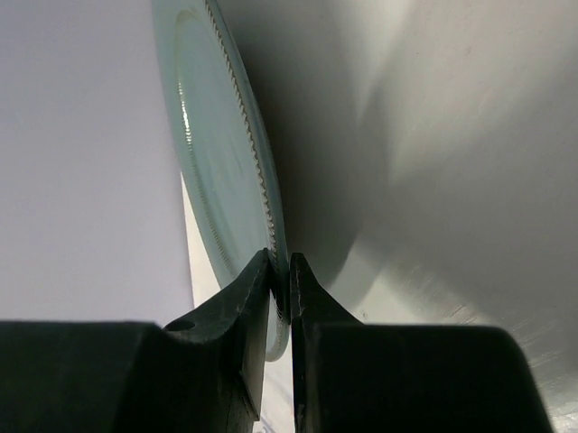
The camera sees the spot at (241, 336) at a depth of 63 mm.
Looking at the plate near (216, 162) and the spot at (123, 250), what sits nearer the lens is the plate near (216, 162).
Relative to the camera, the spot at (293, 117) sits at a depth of 158 mm.
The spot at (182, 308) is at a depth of 618 mm.
